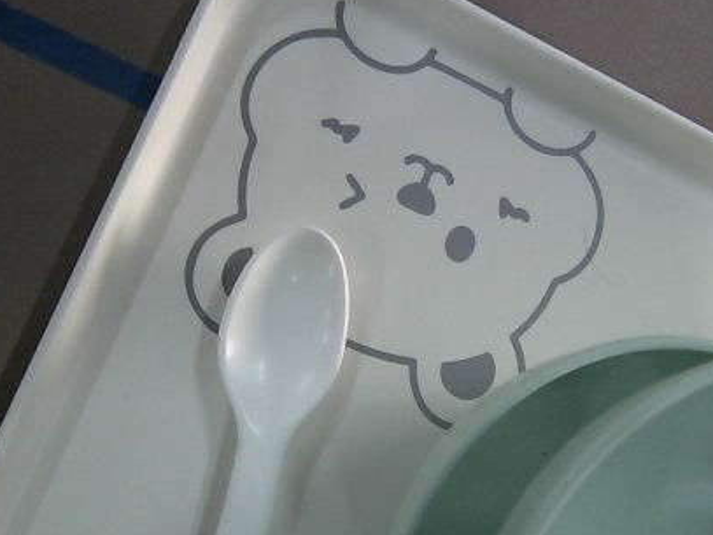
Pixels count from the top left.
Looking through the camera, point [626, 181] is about 24.4 centimetres away.
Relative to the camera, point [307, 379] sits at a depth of 21.6 centimetres.
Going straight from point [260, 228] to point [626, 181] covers 11.1 centimetres.
